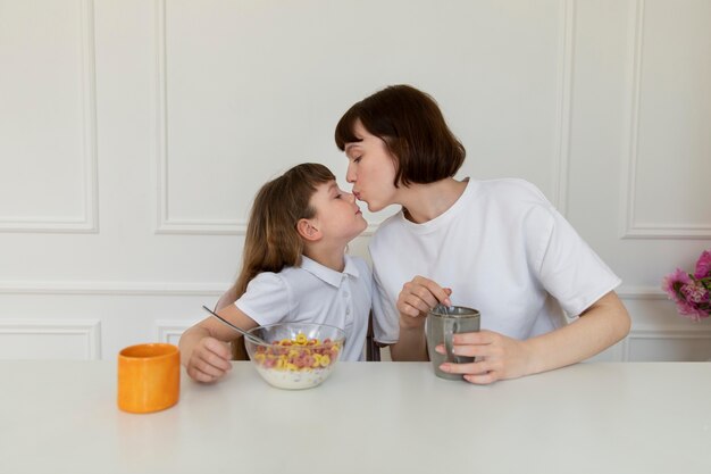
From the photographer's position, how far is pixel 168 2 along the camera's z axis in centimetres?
195

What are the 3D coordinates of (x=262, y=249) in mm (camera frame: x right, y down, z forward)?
(-229, 31, 1400)

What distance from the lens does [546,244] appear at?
1.24m

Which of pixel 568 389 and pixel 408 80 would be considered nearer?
pixel 568 389

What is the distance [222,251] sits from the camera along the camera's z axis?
2.04 metres

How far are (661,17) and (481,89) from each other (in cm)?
68

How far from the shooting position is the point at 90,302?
2053 millimetres

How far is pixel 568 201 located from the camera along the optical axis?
2.05m

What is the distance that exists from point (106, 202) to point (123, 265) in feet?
0.75

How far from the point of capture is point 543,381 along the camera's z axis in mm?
944

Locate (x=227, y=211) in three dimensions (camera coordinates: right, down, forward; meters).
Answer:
(-0.46, -0.09, 2.02)

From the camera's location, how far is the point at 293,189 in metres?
1.44

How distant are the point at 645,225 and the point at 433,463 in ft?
5.71

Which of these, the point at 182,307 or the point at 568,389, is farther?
the point at 182,307

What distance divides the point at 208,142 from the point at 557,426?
62.1 inches

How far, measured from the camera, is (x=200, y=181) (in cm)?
201

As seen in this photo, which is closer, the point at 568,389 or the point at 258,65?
the point at 568,389

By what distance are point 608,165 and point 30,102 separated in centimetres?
205

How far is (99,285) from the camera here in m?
2.03

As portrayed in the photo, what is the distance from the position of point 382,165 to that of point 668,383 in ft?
2.40

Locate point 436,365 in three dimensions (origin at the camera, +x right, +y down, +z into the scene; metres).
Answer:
(0.14, 0.22, 0.96)
